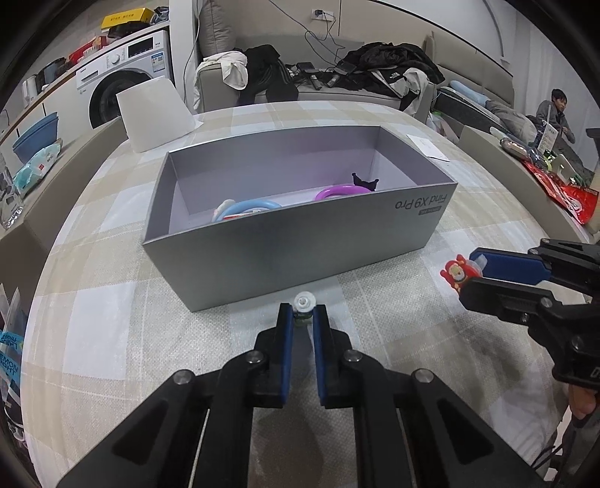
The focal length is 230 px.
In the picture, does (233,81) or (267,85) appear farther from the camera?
(267,85)

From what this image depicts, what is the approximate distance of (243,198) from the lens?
18.6 cm

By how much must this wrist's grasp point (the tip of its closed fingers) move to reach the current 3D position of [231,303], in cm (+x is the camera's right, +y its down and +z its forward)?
(-4.2, -0.6, 0.4)

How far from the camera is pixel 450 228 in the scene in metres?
0.188

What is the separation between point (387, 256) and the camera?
0.158 meters

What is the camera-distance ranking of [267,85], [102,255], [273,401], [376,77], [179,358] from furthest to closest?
[376,77], [267,85], [102,255], [179,358], [273,401]

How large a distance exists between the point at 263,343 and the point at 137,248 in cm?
14.8

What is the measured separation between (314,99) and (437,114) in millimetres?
1245

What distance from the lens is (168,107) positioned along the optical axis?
274mm

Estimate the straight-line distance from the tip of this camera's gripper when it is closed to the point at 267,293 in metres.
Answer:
0.024

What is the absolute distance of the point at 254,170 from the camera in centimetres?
17.2

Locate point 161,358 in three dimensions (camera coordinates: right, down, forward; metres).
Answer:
(-0.081, 0.060, 0.108)

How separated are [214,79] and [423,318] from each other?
3.711 ft

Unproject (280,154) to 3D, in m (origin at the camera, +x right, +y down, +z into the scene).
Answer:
(-0.016, -0.080, 0.170)

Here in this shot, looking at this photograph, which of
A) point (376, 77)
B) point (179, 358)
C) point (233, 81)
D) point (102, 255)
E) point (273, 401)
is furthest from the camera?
point (376, 77)

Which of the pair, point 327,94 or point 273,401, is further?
point 327,94

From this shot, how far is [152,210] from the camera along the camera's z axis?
0.096m

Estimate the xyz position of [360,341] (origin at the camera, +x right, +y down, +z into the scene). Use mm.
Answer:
(34, 49, 122)

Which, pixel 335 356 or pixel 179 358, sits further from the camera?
pixel 179 358

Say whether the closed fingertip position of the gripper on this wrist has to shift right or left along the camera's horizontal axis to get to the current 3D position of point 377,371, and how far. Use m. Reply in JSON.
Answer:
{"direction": "right", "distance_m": 0.026}

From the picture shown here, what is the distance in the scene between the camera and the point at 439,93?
138.6 centimetres

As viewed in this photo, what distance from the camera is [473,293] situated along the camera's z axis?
0.294 feet

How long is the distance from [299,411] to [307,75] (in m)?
1.304

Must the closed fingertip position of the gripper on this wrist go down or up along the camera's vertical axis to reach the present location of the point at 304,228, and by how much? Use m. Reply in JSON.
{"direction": "up", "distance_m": 0.047}

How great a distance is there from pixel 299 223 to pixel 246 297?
0.194 ft

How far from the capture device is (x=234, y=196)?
181mm

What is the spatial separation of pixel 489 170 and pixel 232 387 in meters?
0.496
